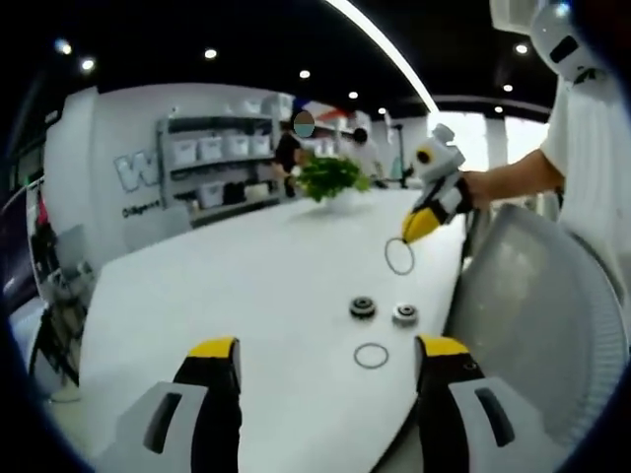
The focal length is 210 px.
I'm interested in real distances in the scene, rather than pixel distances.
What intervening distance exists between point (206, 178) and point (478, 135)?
18.037 feet

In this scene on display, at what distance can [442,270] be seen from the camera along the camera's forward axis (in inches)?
16.42

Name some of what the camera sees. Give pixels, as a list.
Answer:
- flat ring [372, 356]

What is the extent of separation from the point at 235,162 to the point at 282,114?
0.916 meters

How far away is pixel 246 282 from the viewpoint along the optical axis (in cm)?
44.6

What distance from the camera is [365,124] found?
424.1 cm

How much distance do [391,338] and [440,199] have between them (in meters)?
0.197

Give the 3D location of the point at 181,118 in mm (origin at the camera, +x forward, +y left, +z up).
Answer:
(1539, 1472, 1287)

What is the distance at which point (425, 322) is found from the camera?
279mm

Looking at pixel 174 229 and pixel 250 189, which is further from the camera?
pixel 250 189

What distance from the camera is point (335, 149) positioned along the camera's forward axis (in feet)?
11.826

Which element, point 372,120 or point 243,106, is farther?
point 372,120

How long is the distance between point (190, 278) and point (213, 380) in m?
0.512

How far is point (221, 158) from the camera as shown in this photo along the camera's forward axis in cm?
196.2

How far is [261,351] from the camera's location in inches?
10.05

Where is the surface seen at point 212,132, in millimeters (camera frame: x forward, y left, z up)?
(2191, 1440, 1427)

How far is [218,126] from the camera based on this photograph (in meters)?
2.114

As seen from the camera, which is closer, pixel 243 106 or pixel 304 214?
pixel 304 214
